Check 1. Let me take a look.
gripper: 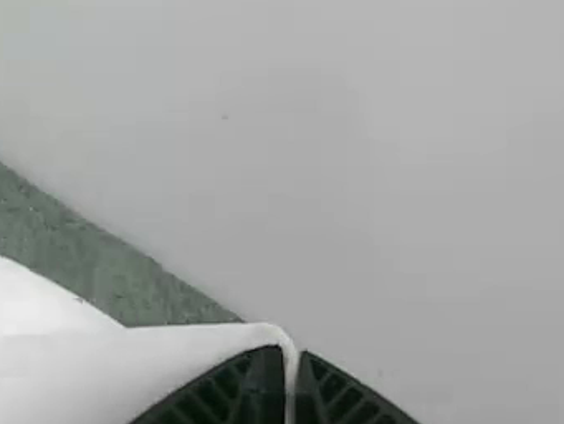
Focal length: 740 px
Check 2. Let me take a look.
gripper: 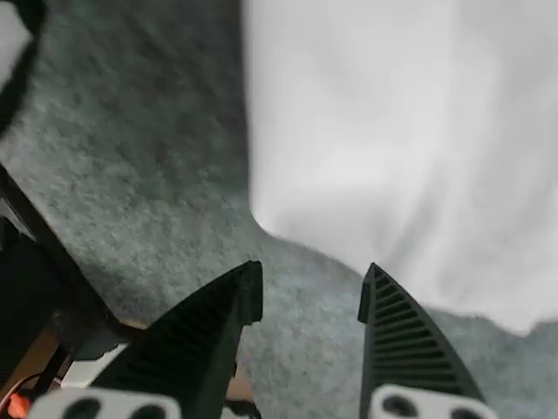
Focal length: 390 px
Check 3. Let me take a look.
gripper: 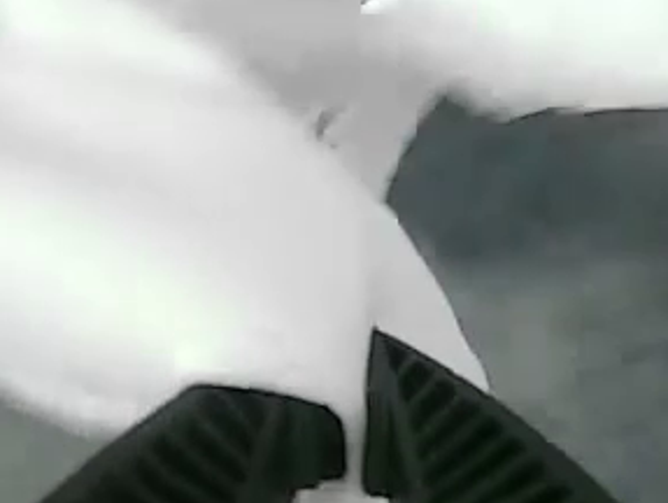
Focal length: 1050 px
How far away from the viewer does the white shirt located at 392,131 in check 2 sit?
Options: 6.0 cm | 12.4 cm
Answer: 12.4 cm
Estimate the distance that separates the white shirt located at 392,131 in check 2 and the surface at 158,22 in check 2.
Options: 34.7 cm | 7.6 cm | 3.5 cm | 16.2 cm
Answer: 7.6 cm
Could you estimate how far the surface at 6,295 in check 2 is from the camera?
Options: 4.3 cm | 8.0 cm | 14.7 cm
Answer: 14.7 cm
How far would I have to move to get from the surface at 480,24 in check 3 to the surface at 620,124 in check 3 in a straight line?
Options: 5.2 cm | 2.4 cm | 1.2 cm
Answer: 5.2 cm
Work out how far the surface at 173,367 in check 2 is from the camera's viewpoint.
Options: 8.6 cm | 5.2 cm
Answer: 8.6 cm
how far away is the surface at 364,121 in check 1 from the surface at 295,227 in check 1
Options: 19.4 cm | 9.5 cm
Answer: 9.5 cm
